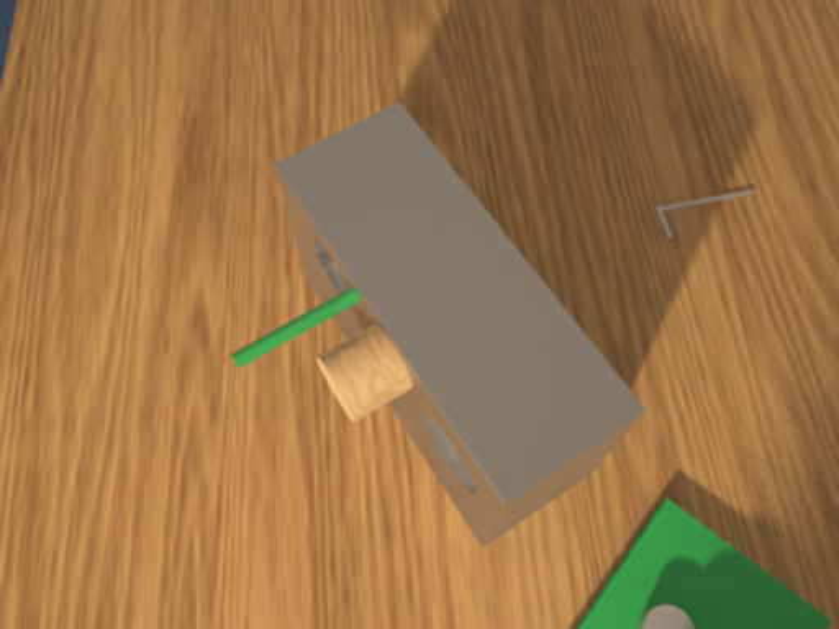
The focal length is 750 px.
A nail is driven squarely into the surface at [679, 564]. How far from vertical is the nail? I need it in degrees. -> Approximately 0 degrees.
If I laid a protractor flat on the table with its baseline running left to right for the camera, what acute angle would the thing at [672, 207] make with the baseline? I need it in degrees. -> Approximately 13 degrees.
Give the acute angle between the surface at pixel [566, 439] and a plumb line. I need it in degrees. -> Approximately 90 degrees.
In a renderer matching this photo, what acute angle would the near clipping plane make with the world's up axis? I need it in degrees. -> Approximately 65 degrees.
